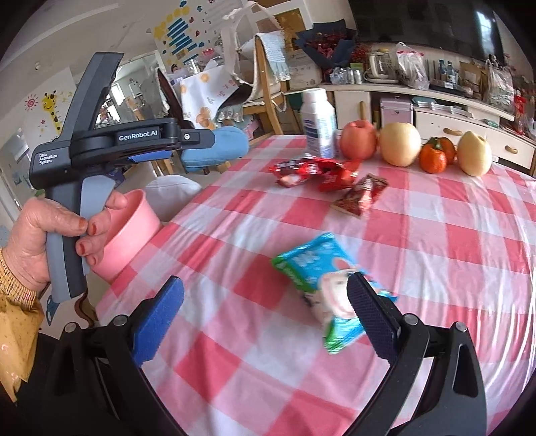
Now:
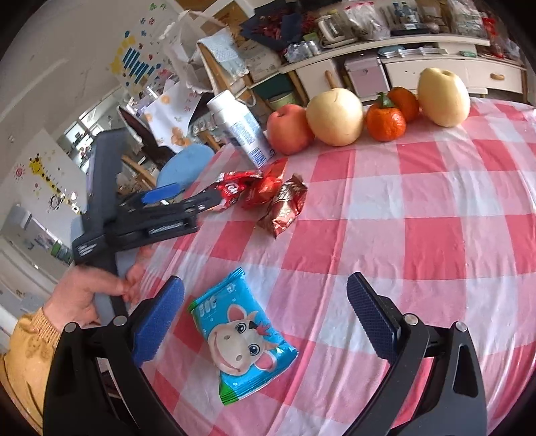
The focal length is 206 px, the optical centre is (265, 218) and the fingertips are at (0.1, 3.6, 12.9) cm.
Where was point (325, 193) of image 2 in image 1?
[389, 194]
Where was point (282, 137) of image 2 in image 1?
[357, 144]
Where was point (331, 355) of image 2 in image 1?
[411, 303]
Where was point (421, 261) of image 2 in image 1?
[457, 249]
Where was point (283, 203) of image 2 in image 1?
[366, 191]
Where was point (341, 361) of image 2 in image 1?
[419, 308]
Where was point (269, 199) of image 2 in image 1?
[350, 186]
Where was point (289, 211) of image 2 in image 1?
[370, 199]
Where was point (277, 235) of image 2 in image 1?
[360, 214]
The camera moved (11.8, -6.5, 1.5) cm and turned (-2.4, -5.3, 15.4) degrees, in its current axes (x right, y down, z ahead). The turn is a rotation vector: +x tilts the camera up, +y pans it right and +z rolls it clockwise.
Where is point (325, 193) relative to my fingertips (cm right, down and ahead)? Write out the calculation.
In image 1: (389, 194)
Lens distortion: too large to triangulate
Estimated depth ≈ 22.0 cm
Right of the camera ≈ 6.7 cm
Down from the camera ≈ -2.9 cm
Offset = (right, down, depth) − fingertips = (6.7, -2.9, 22.0) − (0.1, 3.6, 12.9) = (6.6, -6.5, 9.1) cm
If I closed now, would that point be between the fingertips? no
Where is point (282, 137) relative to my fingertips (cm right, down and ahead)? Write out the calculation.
In image 1: (357, 144)
Lens distortion: too large to triangulate
Estimated depth ≈ 27.7 cm
Right of the camera ≈ 2.5 cm
Down from the camera ≈ -11.6 cm
Offset = (right, down, depth) − fingertips = (2.5, -11.6, 27.7) − (0.1, 3.6, 12.9) = (2.4, -15.2, 14.8) cm
If I closed now, would that point be between the fingertips? no
